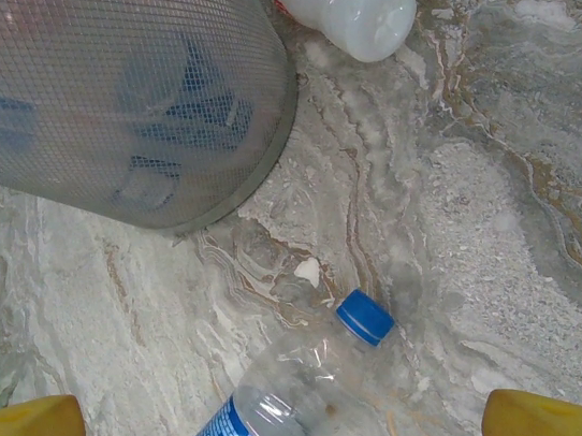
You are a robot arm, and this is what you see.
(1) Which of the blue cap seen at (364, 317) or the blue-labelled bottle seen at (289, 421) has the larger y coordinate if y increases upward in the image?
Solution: the blue cap
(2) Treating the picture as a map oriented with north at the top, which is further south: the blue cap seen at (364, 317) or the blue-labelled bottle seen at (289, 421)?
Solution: the blue-labelled bottle
